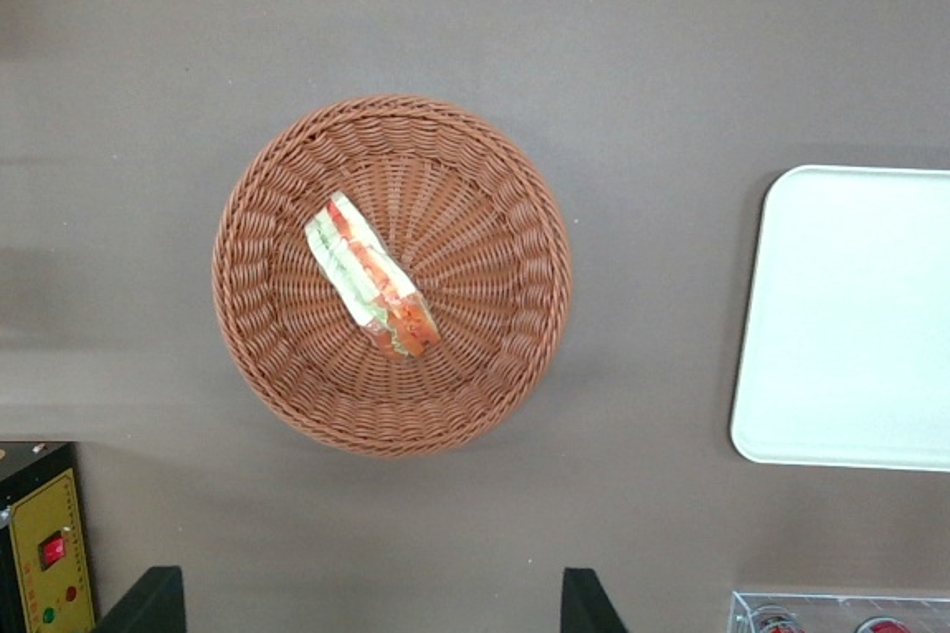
For this image, determine the depth of the tray. Answer in mm. Answer in JSON.

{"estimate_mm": 570}

How wide is the sandwich, for grasping purposes? Answer in mm. Answer in JSON.

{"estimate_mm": 47}

Actual length of the sandwich, please. Answer in mm. Answer in JSON.

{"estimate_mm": 145}

